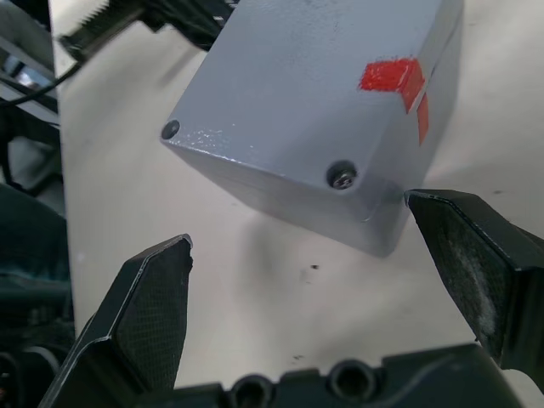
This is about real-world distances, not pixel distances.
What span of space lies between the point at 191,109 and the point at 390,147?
63 millimetres

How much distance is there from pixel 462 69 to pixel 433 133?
4.6cm

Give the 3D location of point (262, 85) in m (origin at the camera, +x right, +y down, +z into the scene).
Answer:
(-0.003, -0.035, 0.099)

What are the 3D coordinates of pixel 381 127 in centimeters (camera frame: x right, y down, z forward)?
(2.5, -1.7, 7.7)

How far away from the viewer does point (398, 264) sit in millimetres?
113

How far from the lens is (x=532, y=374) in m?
0.062

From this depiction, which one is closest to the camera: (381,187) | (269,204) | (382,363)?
(382,363)

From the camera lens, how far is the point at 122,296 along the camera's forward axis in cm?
7.0

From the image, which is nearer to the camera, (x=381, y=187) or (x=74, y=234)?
(x=381, y=187)

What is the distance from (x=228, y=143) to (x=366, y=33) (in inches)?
1.92

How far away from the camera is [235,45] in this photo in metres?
0.110

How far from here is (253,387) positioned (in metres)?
0.059

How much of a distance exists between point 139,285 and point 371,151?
60 millimetres

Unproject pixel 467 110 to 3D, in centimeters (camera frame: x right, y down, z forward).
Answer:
(7.5, -3.5, 12.6)

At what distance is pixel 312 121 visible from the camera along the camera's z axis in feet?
0.284

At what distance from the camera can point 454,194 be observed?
0.085 m

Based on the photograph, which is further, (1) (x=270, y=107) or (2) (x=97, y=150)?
(2) (x=97, y=150)

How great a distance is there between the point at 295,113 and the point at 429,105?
0.141ft

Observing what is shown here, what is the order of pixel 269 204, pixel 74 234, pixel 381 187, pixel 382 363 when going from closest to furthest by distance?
1. pixel 382 363
2. pixel 381 187
3. pixel 269 204
4. pixel 74 234

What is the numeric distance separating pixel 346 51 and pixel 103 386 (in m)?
0.097

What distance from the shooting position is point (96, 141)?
0.687ft

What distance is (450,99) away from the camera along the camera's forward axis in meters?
0.118

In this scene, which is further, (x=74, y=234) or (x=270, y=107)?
(x=74, y=234)
